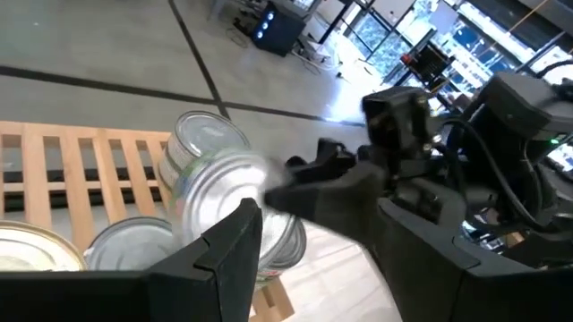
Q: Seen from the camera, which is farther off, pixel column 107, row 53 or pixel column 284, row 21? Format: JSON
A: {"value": "pixel column 284, row 21"}
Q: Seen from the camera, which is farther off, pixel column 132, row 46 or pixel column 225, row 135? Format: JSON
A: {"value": "pixel column 132, row 46"}
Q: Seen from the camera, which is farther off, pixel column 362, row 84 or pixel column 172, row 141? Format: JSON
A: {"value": "pixel column 362, row 84"}
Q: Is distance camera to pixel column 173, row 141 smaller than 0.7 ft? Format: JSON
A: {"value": false}
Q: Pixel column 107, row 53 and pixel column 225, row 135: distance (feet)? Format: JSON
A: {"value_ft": 7.0}
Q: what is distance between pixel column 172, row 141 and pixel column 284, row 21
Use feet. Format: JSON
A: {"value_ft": 11.3}
